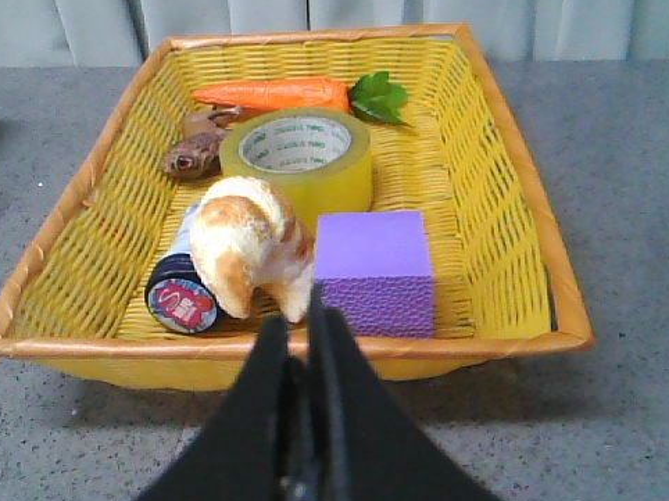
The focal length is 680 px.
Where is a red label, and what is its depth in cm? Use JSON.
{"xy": [186, 297], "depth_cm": 38.3}
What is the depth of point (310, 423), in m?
0.100
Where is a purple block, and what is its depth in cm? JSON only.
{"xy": [372, 268], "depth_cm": 34.7}
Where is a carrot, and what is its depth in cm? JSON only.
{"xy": [275, 93], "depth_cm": 59.3}
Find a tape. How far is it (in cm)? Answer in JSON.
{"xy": [296, 157], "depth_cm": 52.6}
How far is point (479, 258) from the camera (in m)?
0.424
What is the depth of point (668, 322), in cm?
40.2
